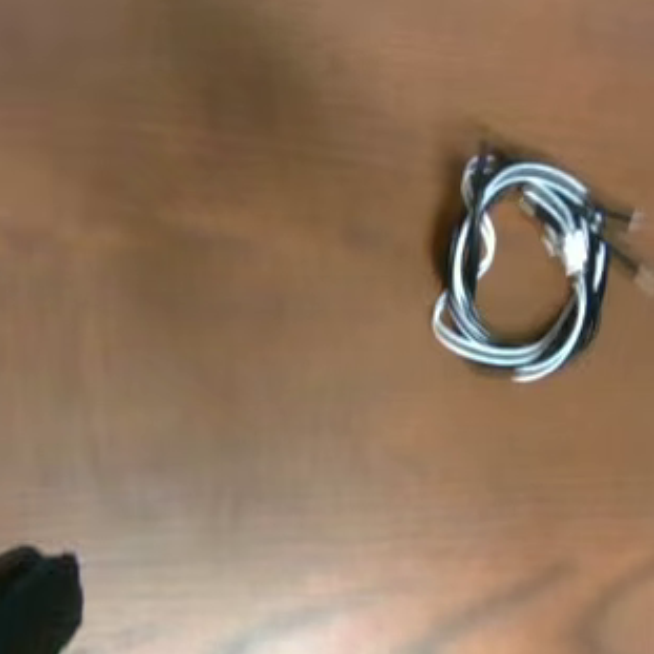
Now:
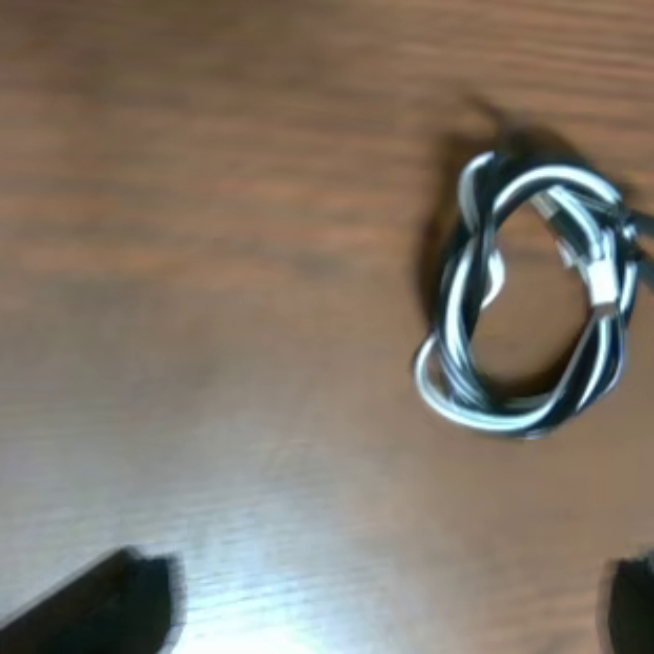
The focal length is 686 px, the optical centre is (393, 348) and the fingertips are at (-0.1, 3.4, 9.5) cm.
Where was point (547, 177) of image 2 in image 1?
[525, 171]
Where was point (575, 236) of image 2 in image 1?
[552, 224]
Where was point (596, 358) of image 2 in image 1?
[577, 317]
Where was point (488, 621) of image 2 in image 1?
[498, 539]
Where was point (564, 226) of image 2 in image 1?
[544, 221]
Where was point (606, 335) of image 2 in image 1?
[584, 300]
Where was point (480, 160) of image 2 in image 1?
[476, 160]
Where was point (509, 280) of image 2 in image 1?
[503, 255]
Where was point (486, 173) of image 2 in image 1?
[482, 170]
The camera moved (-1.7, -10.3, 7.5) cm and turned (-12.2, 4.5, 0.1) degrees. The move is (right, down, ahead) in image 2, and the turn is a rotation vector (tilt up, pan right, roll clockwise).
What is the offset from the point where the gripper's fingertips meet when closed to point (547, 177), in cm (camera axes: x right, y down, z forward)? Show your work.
In image 1: (525, 171)
Lens distortion: small
Without the rotation = (525, 171) rotated by (12.2, -4.5, -0.1) degrees = (478, 7)
Shift in y = 7 - 177 = -170 px
Pixels from centre = 7 - 348 = -341 px
Depth = (focal length × move down - pixels from centre × move ahead) / shift = (686 × (-10.3) - (-341) × 7.5) / (-170) = (-7065.8 - (-2557.5)) / (-170) = -4508.3 / (-170) = 26.5 cm
Right of the camera = (x - centre x) × depth / focal length = (547 - 393) × 26.5 / 686 = 5.9 cm
Down from the camera = (y - centre y) × depth / focal length = (177 - 348) × 26.5 / 686 = -6.6 cm
From the fingertips = (right, down, depth) - fingertips = (5.9, -6.6, 26.5) - (-0.1, 3.4, 9.5) = (6.0, -10.0, 17.0) cm
Between the fingers? no
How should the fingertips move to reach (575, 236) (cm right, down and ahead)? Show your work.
In image 1: (552, 224)
Lens distortion: small
Without the rotation = (552, 224) rotated by (12.2, -4.5, -0.1) degrees = (504, 68)
Shift in y = 68 - 236 = -168 px
Pixels from centre = 68 - 348 = -280 px
Depth = (focal length × move down - pixels from centre × move ahead) / shift = (686 × (-10.3) - (-280) × 7.5) / (-168) = (-7065.8 - (-2100)) / (-168) = -4965.8 / (-168) = 29.6 cm
Right of the camera = (x - centre x) × depth / focal length = (575 - 393) × 29.6 / 686 = 7.9 cm
Down from the camera = (y - centre y) × depth / focal length = (236 - 348) × 29.6 / 686 = -4.8 cm
From the fingertips = (right, down, depth) - fingertips = (7.9, -4.8, 29.6) - (-0.1, 3.4, 9.5) = (8.0, -8.2, 20.1) cm
Between the fingers? no
